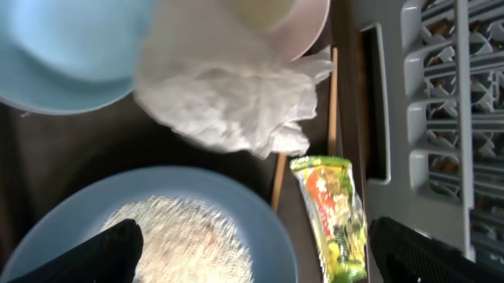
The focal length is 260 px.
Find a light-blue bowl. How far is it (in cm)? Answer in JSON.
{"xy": [72, 55], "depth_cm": 19.6}
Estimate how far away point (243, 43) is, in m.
0.158
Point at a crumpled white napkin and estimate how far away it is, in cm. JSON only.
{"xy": [229, 94], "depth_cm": 18.1}
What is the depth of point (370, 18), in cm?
23.9
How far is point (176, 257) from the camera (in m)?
0.220
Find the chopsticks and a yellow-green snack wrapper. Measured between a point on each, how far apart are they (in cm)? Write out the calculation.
Chopsticks: pixel (332, 103), depth ~ 25.1 cm
Yellow-green snack wrapper: pixel (331, 215), depth ~ 24.8 cm
Offset in the image plane ~ 11.0 cm
Depth offset = 25.1 - 24.8 = 0.3 cm
Distance = sqrt(offset in the image plane**2 + depth offset**2) = sqrt(11.0**2 + 0.3**2) = 11.0 cm
